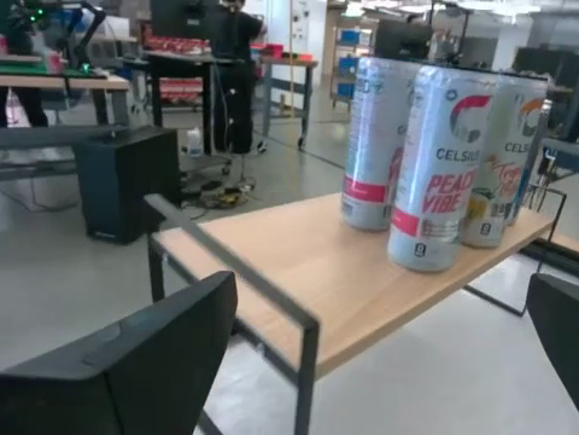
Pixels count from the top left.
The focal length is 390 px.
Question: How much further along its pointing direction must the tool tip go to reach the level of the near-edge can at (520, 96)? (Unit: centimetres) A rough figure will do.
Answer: 24 cm

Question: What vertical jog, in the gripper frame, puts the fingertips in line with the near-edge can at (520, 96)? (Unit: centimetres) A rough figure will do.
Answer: up: 4 cm

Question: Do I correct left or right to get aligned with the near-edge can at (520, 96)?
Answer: right

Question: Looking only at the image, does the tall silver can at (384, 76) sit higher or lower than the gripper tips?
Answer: higher

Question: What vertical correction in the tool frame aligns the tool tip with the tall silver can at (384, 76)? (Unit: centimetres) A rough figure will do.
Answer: up: 6 cm

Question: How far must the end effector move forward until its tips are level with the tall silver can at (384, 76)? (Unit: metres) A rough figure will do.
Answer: 0.25 m

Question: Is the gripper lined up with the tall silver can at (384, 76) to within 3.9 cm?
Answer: no

